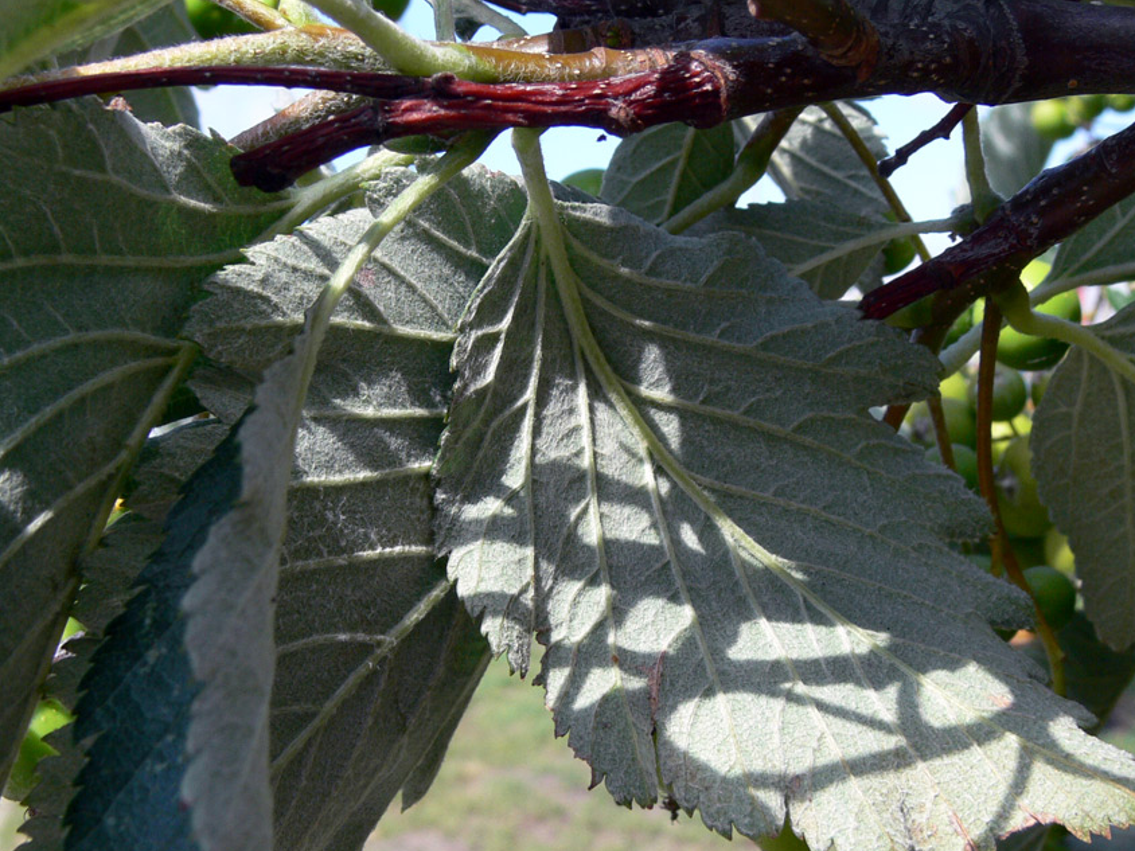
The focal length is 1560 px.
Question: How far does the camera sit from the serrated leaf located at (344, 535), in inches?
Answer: 5 inches

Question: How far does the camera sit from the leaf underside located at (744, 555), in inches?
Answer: 6 inches

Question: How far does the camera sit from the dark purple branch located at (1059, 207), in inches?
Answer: 6 inches

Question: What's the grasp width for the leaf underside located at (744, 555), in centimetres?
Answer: 5 centimetres

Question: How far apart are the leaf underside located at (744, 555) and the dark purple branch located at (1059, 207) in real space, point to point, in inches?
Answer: 2 inches

